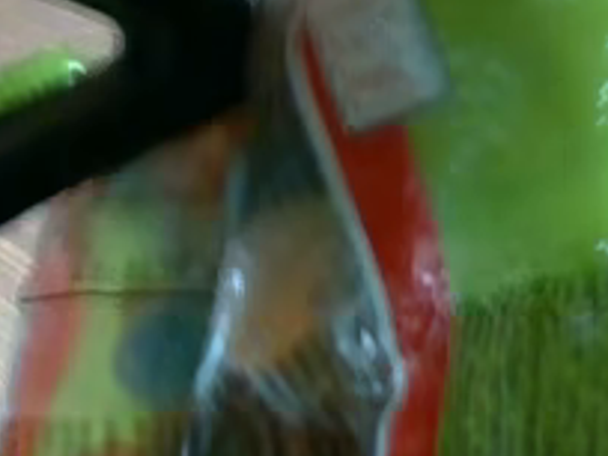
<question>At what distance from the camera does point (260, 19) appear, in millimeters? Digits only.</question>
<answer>135</answer>
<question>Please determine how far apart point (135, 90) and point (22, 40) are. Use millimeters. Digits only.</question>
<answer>87</answer>
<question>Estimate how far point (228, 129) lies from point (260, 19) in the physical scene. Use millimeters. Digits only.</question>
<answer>16</answer>
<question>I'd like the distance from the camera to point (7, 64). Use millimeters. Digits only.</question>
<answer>210</answer>
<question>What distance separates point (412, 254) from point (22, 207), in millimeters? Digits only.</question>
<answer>50</answer>
